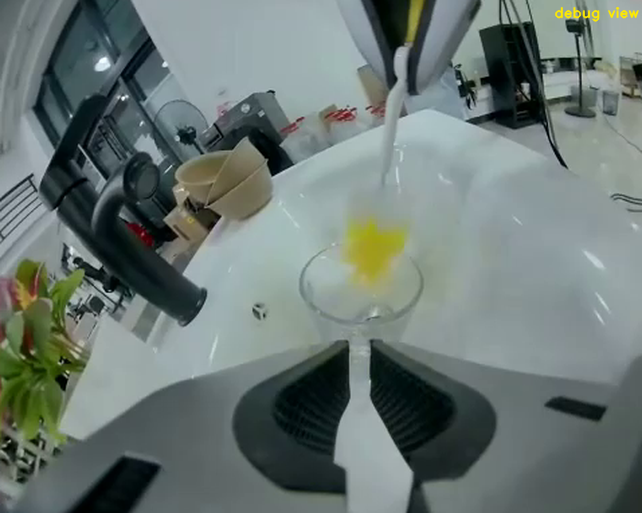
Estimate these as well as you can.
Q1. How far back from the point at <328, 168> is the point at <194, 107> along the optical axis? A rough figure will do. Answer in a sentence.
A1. The additional distance from the camera to the point at <194, 107>, beyond the point at <328, 168>, is 147 cm.

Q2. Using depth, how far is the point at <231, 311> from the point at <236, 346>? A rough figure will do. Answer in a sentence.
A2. The segment joining the point at <231, 311> and the point at <236, 346> has a length of 4 cm.

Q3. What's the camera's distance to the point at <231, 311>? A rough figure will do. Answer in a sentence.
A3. The camera's distance to the point at <231, 311> comes out to 17 cm.

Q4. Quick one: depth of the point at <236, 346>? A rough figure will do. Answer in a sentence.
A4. The camera is separated from the point at <236, 346> by 14 cm.

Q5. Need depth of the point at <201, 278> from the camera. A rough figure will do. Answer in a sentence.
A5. Seen from the camera, the point at <201, 278> lies at a depth of 22 cm.

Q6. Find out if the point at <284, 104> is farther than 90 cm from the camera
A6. Yes.

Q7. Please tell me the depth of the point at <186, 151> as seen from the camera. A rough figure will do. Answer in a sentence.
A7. The estimated depth of the point at <186, 151> from the camera is 232 cm.

